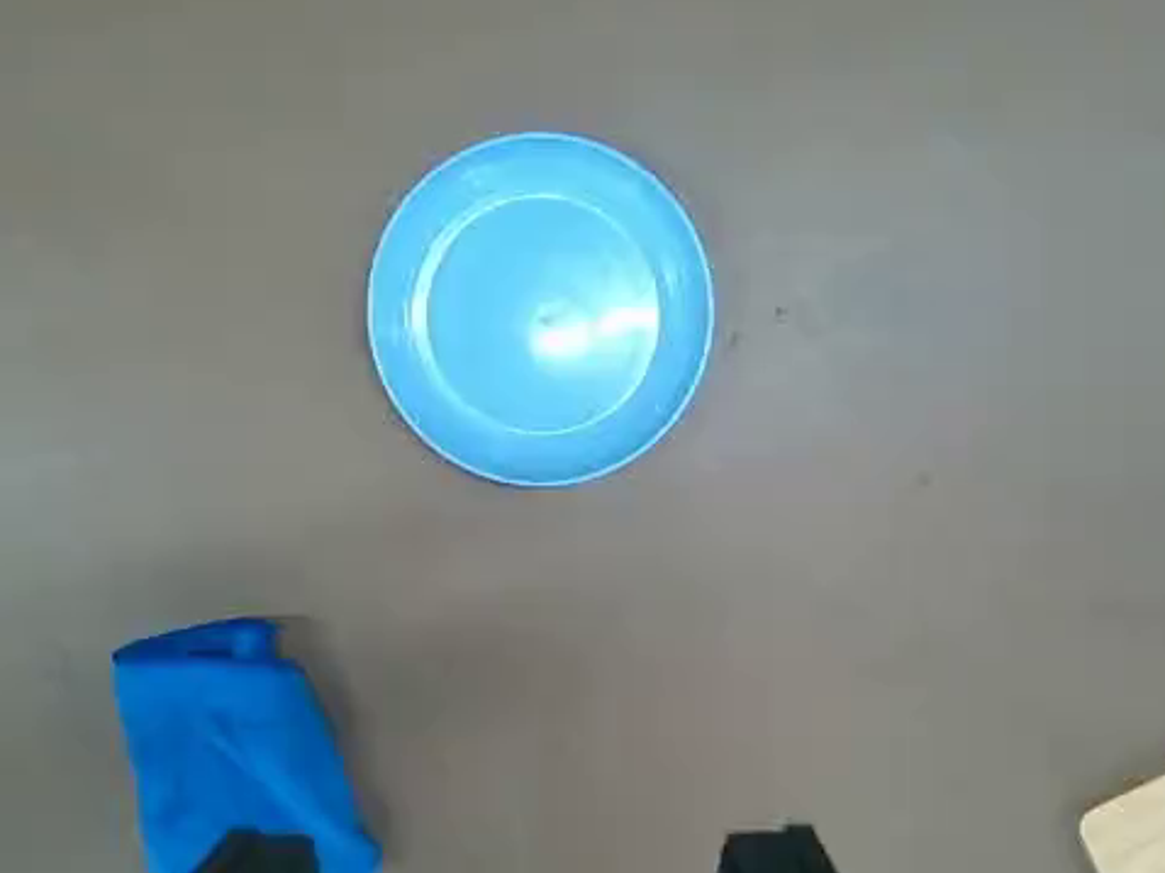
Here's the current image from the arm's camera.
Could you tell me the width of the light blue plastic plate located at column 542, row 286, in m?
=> 0.198 meters.
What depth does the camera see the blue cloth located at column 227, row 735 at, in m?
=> 0.565 meters.
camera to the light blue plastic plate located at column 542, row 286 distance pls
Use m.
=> 0.554 meters.
